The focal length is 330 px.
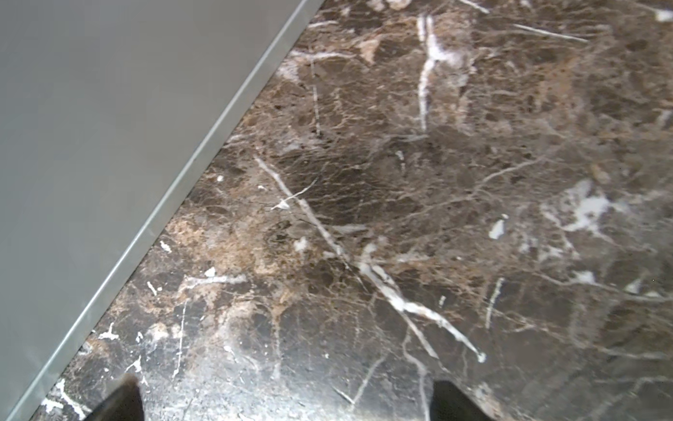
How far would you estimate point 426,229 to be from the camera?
203mm

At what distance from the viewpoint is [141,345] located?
19.5cm

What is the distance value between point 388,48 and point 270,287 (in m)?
0.161

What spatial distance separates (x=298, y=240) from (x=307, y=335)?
54 mm

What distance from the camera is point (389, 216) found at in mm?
204

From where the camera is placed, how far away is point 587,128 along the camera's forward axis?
0.209 m

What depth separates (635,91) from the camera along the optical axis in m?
0.212

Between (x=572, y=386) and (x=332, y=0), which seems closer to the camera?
(x=572, y=386)

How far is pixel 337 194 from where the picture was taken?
206mm

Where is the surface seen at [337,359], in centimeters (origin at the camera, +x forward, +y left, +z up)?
(19.4, 0.1, -8.3)

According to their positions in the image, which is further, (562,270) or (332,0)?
(332,0)

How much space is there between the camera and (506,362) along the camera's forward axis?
194 mm

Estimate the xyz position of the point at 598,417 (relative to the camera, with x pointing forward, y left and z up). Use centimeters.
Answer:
(19.1, -13.2, -10.0)

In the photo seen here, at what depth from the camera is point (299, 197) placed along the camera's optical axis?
0.206m

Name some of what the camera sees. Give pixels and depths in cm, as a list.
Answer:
- marble floor (475,180): 20.6 cm

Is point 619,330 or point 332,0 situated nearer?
point 619,330

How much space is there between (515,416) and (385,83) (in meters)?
0.191

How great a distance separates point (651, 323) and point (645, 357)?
1.7 centimetres
